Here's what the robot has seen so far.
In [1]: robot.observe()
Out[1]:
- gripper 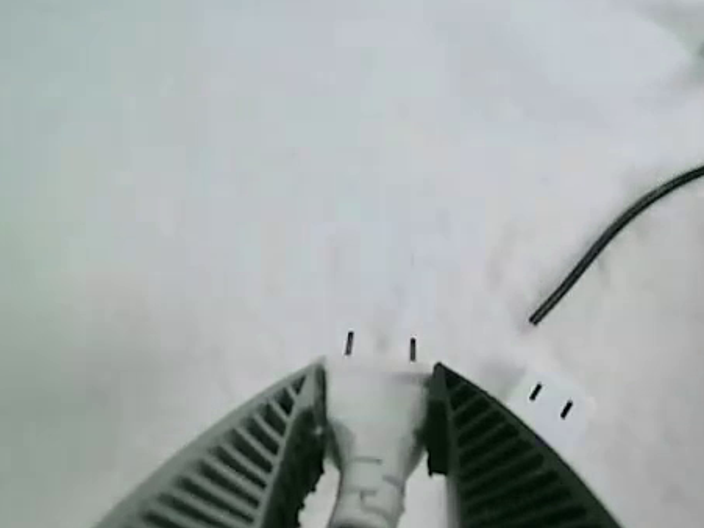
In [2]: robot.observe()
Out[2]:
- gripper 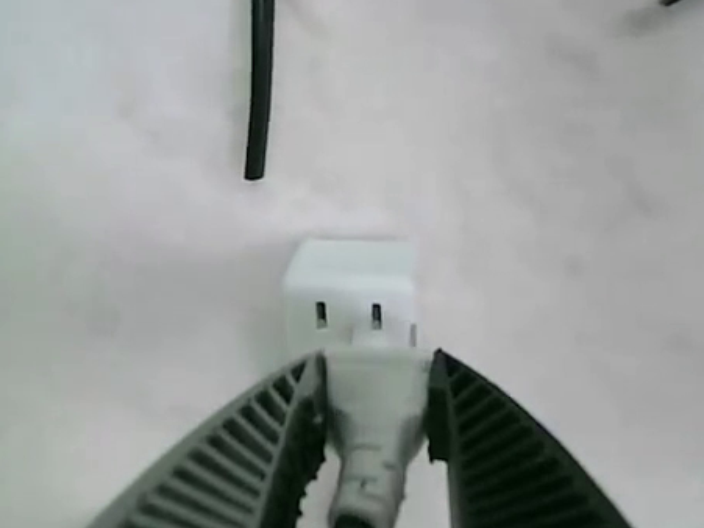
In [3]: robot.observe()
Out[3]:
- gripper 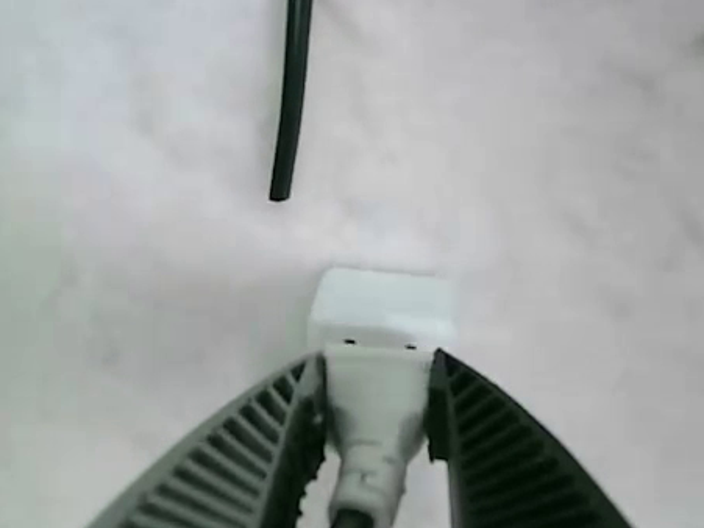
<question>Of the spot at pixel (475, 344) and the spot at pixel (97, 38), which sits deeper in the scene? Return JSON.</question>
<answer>{"result": "spot at pixel (475, 344)"}</answer>
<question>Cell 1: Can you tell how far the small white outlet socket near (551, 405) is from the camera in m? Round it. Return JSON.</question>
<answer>{"result_m": 0.26}</answer>
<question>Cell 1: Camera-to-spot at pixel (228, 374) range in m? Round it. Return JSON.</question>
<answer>{"result_m": 0.27}</answer>
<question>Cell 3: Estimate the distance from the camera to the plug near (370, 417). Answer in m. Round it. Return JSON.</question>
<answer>{"result_m": 0.12}</answer>
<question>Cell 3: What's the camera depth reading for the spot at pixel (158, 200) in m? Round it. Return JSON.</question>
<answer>{"result_m": 0.14}</answer>
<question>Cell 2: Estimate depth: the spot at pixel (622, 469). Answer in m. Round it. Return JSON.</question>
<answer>{"result_m": 0.21}</answer>
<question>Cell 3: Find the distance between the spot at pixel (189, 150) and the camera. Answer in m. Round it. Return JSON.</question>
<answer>{"result_m": 0.13}</answer>
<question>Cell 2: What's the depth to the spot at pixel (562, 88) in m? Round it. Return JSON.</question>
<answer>{"result_m": 0.14}</answer>
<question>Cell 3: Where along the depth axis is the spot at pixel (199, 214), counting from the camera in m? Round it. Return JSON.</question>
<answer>{"result_m": 0.14}</answer>
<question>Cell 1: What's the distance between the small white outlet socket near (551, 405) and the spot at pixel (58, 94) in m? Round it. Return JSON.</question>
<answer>{"result_m": 0.23}</answer>
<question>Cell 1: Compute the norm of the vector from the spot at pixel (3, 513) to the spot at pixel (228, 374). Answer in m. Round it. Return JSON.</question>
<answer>{"result_m": 0.10}</answer>
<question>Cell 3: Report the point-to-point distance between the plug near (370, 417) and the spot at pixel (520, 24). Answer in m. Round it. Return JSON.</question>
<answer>{"result_m": 0.07}</answer>
